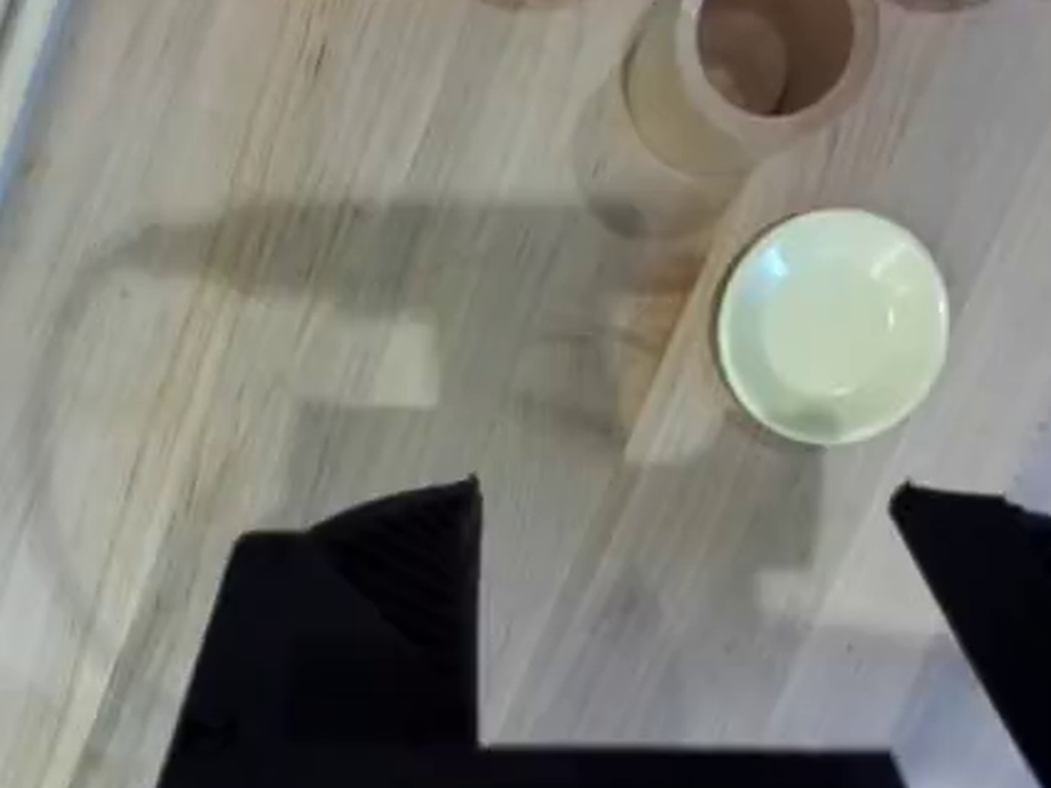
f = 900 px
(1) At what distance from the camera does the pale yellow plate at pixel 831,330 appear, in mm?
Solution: Depth: 313 mm.
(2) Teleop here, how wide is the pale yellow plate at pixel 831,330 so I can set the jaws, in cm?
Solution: Around 7.9 cm, I'd say.
